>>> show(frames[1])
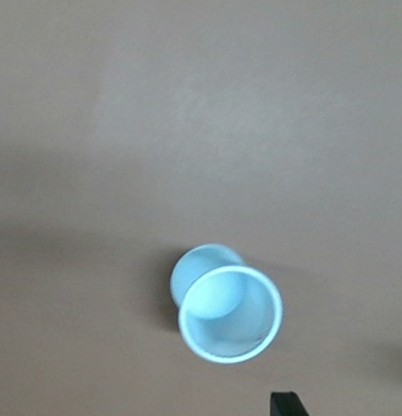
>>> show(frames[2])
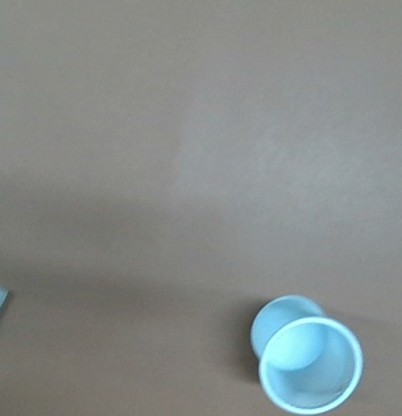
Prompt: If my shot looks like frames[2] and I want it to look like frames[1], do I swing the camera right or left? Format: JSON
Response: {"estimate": "right"}

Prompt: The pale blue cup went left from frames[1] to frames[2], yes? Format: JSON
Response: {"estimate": "no"}

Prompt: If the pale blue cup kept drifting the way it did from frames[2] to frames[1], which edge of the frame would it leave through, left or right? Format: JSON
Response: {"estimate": "left"}

